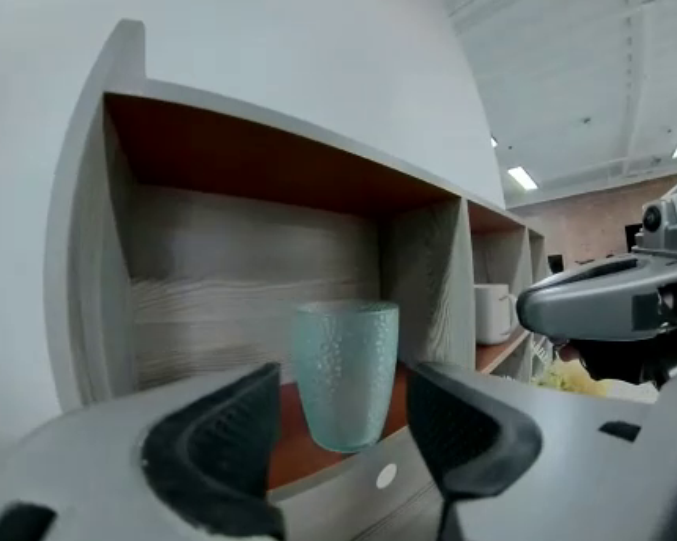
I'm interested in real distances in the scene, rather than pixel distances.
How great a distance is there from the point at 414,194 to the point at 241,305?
208 millimetres

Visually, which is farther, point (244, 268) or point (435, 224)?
point (435, 224)

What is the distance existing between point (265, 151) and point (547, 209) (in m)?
6.21

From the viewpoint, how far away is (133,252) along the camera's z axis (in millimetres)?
169

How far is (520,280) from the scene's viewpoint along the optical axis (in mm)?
427

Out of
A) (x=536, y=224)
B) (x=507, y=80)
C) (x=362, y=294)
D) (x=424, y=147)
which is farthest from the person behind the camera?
(x=507, y=80)

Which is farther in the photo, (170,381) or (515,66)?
(515,66)

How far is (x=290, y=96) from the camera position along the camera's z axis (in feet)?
0.86

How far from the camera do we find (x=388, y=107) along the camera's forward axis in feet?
1.24

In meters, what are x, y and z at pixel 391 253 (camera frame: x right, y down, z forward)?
(0.073, -0.022, 0.323)

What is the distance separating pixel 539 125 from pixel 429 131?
3.27 metres

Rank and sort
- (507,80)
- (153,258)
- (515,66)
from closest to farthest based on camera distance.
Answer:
1. (153,258)
2. (515,66)
3. (507,80)

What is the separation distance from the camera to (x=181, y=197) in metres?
0.19

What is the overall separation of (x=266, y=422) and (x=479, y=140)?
896 mm

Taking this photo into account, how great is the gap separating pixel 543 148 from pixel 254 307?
443.5 cm

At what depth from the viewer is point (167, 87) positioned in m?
0.08

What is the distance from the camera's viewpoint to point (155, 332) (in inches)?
7.11

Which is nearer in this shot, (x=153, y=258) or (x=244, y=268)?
(x=153, y=258)

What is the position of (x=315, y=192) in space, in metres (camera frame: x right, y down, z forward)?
(-0.023, -0.077, 0.224)

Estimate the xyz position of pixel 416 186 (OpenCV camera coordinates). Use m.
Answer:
(0.073, -0.078, 0.207)

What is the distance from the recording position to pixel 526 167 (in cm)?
333.1

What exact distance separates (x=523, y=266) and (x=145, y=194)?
61.3 cm

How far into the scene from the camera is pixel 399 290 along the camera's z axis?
1.025ft
